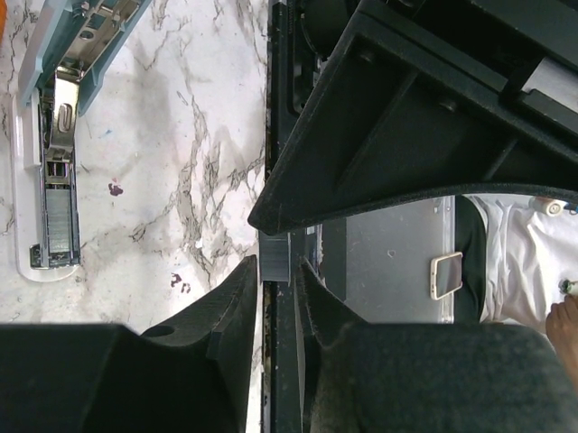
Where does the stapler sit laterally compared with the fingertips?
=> 85 millimetres left.
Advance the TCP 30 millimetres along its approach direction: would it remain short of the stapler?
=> Yes.
